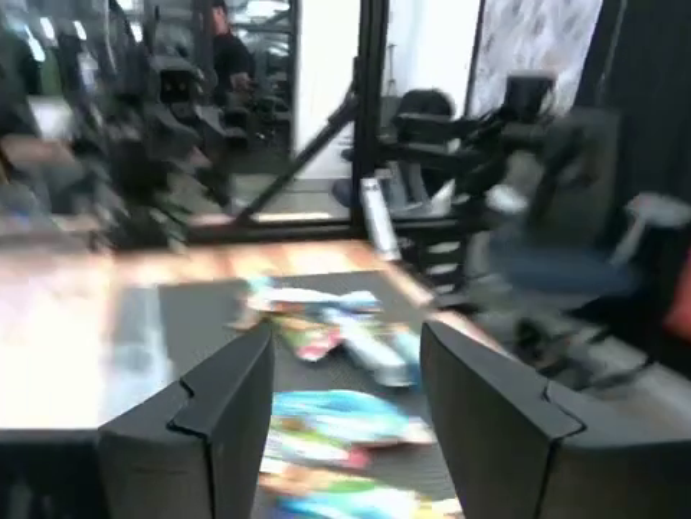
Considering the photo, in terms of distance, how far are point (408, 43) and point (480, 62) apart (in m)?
0.93

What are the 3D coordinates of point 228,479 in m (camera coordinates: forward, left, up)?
(0.067, 0.017, -0.032)

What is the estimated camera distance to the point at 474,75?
3.05 meters

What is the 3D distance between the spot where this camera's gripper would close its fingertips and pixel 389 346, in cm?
33.6

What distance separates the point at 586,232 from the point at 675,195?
392 millimetres

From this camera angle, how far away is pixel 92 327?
472mm

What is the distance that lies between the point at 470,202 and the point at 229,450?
905 mm

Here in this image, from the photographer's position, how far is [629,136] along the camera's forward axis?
7.073ft

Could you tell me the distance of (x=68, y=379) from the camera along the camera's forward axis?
0.39 metres

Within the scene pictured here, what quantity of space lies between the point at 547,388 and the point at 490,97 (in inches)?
123.45

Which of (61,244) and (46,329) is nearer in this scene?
(46,329)

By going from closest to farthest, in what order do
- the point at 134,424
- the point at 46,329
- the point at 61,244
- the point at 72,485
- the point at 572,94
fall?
the point at 72,485 < the point at 134,424 < the point at 46,329 < the point at 61,244 < the point at 572,94

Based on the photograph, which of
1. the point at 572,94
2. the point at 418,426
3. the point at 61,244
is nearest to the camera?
the point at 418,426

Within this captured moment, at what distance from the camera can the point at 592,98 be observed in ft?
7.55

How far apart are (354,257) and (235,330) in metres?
0.29

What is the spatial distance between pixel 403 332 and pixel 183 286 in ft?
0.99

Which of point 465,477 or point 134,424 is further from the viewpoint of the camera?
point 465,477

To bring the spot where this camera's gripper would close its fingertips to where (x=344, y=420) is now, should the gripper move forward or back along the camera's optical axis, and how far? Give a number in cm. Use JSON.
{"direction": "forward", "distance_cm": 22.9}

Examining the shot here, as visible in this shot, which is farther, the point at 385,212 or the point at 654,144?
the point at 654,144

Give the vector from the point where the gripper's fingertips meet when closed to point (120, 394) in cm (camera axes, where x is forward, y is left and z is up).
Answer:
(26.4, 19.0, -9.3)

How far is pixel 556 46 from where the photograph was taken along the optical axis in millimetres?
2454

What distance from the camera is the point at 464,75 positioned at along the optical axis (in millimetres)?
3148

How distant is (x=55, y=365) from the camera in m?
0.40

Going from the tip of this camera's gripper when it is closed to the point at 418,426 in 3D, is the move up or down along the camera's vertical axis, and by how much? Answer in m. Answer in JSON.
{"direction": "down", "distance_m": 0.103}

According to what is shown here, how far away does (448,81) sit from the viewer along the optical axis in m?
3.32

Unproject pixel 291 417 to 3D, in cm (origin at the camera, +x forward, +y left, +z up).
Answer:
(33.4, 4.0, -11.4)

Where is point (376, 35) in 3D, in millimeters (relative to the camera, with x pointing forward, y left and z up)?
(736, -47, 350)
